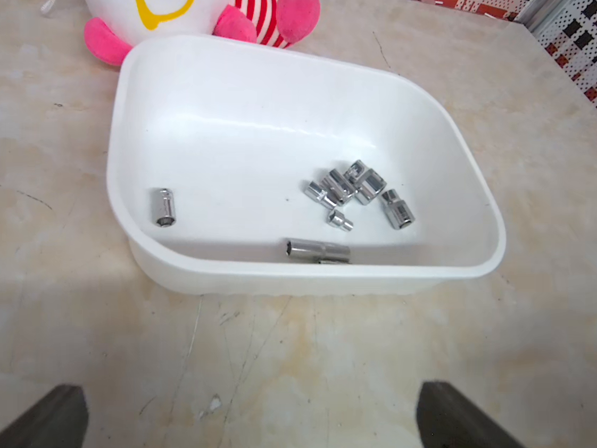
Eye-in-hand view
If the hand keeps moving straight where it points, how far until the fingertips are level with the shiny steel socket seen at (399, 214)?
18.7 centimeters
Is the shiny steel socket seen at (399, 214) right of the gripper or left of it?
Right
Please tell me the depth of the white storage box seen at (235, 119) as seen from the camera.
29.6 centimeters
